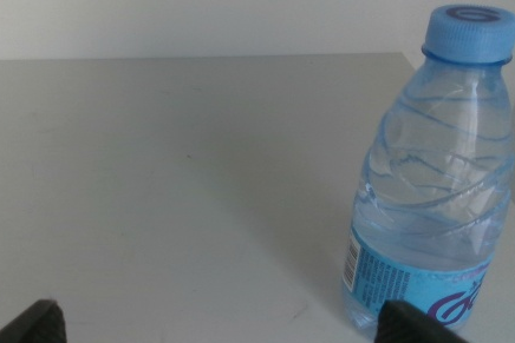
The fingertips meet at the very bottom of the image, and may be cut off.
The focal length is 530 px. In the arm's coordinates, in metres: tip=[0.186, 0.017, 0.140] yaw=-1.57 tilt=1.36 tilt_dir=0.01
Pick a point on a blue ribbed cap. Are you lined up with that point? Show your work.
Blue ribbed cap: pixel (471, 33)
Going straight down, the gripper lands: below the image
Offset right in the image ≈ 0.094 m
Offset up in the image ≈ 0.111 m
Image right, in the arm's axes = (cos(yaw), sin(yaw)) = (cos(-1.57), sin(-1.57)) = (0.001, -1.000)
Image up, in the arm's axes = (-sin(yaw), cos(yaw)) = (1.000, 0.001)
Move = offset right * image right + offset up * image up = 0.094 * (0.001, -1.000) + 0.111 * (1.000, 0.001) = (0.111, -0.094) m
New position = tip + move = (0.186, 0.017) + (0.111, -0.094) = (0.297, -0.077) m
Length of the move = sqrt(0.111^2 + (-0.094)^2) = 0.145 m
Lined up (within 0.02 m)? 0.145 >= 0.02, so no
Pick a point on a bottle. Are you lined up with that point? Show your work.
Bottle: pixel (432, 197)
Going straight down, the gripper lands: below the image
Offset right in the image ≈ 0.091 m
Offset up in the image ≈ 0.103 m
Image right, in the arm's axes = (cos(yaw), sin(yaw)) = (cos(-1.57), sin(-1.57)) = (0.001, -1.000)
Image up, in the arm's axes = (-sin(yaw), cos(yaw)) = (1.000, 0.001)
Move = offset right * image right + offset up * image up = 0.091 * (0.001, -1.000) + 0.103 * (1.000, 0.001) = (0.103, -0.091) m
New position = tip + move = (0.186, 0.017) + (0.103, -0.091) = (0.289, -0.074) m
Length of the move = sqrt(0.103^2 + (-0.091)^2) = 0.137 m
Lined up (within 0.02 m)? 0.137 >= 0.02, so no
